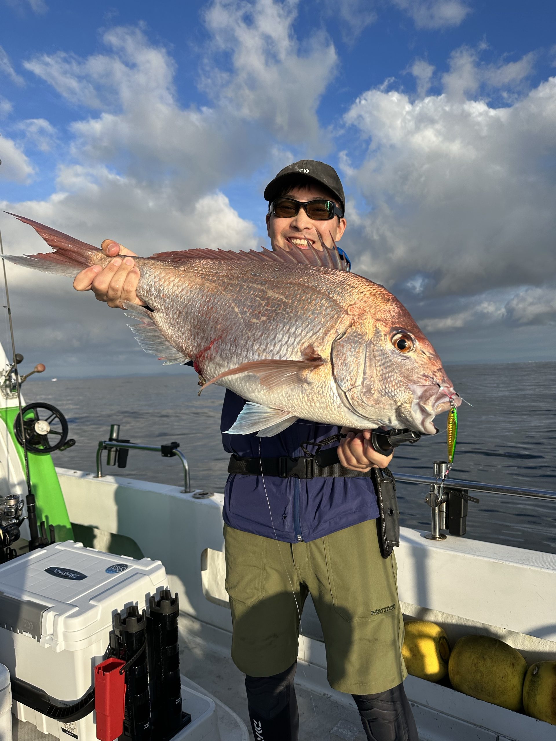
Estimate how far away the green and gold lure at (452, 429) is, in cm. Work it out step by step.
Edge pixels: (450, 400), (450, 465)
Real size ≈ 20.5 cm
Size in pixels = 465 - 400 = 65 px
Focal length ≈ 450 px
Distance from the camera = focal length × real size / size in pixels = 450 × 20.5 / 65 = 141.9 cm
